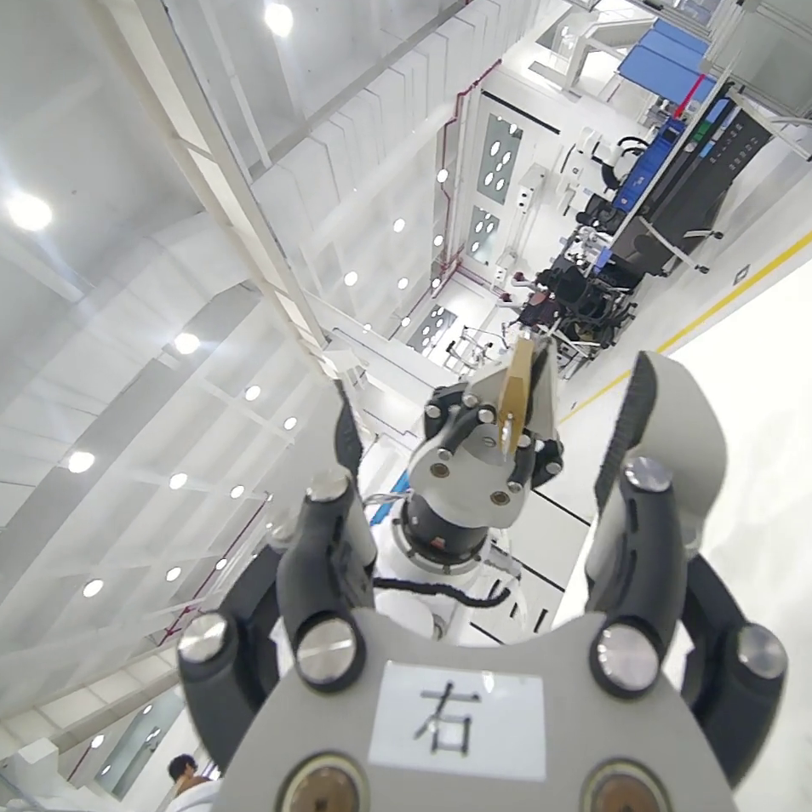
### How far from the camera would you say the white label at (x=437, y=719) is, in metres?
0.05 metres.

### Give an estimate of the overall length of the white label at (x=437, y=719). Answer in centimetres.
2 centimetres.

